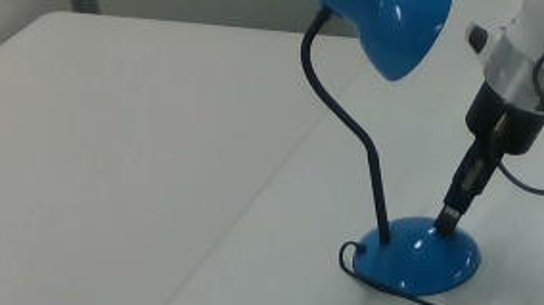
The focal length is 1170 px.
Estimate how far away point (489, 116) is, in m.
1.15
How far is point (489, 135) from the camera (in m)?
1.15
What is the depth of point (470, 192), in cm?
116.6
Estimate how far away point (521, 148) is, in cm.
116.4
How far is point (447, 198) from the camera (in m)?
1.20
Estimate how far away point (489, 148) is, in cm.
116.0
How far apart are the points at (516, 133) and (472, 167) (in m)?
0.06
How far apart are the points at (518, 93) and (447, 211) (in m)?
0.17
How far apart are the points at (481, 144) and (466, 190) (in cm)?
4.8
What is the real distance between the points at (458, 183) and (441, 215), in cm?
9.1
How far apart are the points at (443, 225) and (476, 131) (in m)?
0.13
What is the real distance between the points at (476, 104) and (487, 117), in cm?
2.2
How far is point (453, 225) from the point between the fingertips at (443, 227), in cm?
1.7
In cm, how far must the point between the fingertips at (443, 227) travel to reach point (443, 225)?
1.7
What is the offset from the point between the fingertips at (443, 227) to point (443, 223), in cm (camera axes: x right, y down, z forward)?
-0.1, -0.3, -1.7
